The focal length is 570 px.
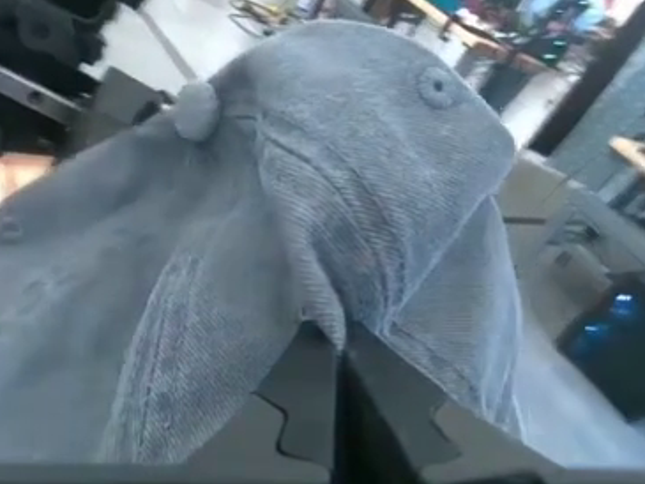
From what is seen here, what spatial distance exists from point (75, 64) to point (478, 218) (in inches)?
7.35

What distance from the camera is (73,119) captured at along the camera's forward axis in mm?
233

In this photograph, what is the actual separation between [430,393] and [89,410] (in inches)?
3.48

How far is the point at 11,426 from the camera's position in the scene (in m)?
0.131

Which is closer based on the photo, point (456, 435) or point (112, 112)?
point (456, 435)

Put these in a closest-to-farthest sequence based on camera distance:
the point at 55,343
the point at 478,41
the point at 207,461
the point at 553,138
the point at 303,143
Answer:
the point at 207,461 < the point at 303,143 < the point at 55,343 < the point at 478,41 < the point at 553,138

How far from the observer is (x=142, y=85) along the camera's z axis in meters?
0.238

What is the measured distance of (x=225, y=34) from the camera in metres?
4.162

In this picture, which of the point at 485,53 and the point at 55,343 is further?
the point at 485,53

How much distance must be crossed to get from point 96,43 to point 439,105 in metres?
0.182

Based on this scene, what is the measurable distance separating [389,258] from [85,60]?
19.2cm

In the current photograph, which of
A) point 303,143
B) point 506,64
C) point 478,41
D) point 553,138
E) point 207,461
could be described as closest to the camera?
point 207,461

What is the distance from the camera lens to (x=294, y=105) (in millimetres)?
118

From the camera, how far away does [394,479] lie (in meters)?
0.066

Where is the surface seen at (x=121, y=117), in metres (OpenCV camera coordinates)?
(-0.081, -0.050, 0.225)

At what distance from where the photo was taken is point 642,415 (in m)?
2.636

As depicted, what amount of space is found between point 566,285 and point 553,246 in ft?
0.773

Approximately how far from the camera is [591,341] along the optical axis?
9.026 ft

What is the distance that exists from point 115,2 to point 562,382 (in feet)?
9.022

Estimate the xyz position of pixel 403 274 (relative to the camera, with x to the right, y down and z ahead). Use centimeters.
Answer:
(1.5, 0.6, 11.2)

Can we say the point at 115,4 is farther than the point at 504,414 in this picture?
Yes

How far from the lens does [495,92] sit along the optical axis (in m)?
3.937

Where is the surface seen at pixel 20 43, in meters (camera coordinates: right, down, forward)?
(-0.121, -0.080, 0.222)
